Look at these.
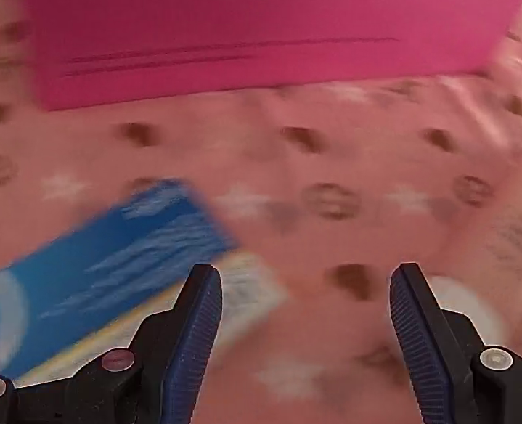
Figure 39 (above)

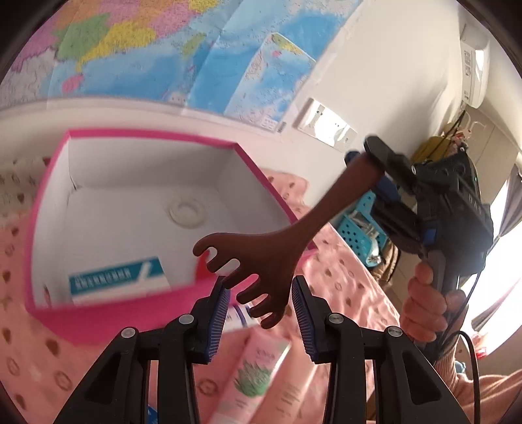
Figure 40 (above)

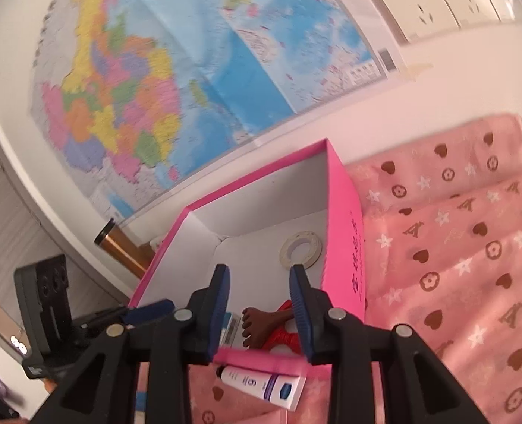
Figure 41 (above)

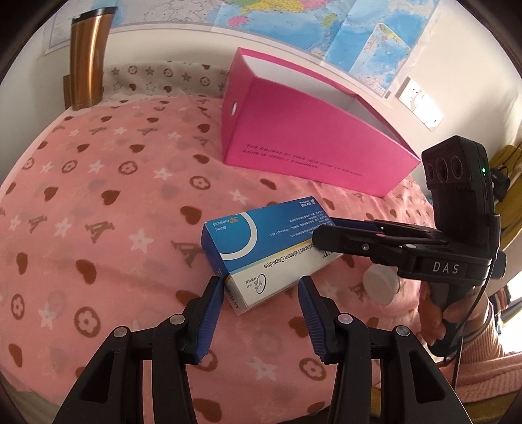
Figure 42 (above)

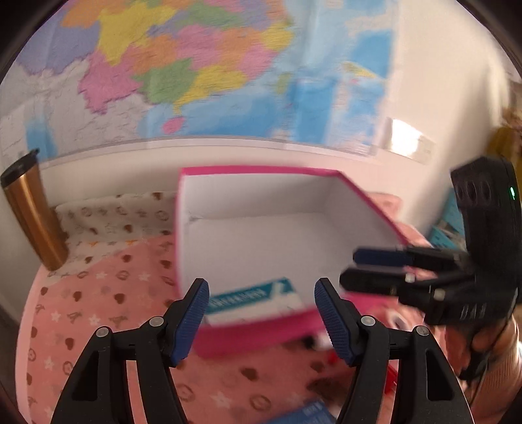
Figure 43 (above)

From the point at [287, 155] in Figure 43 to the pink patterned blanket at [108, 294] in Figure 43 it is 14.8 inches.
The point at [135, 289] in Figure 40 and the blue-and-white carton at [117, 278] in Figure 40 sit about 1.0 inches from each other.
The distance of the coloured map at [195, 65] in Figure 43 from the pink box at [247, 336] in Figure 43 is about 13.7 inches.
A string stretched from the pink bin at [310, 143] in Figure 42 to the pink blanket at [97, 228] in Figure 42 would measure 8.7 inches.
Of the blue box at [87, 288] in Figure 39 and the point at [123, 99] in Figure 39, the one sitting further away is the point at [123, 99] in Figure 39.
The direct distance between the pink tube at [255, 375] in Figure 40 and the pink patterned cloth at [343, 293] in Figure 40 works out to 10.3 inches.
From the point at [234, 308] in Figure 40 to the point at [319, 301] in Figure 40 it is 6.7 inches.
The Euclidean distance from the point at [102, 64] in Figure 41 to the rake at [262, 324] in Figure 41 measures 20.4 inches.
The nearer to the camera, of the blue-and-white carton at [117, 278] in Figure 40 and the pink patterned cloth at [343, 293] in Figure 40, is the blue-and-white carton.
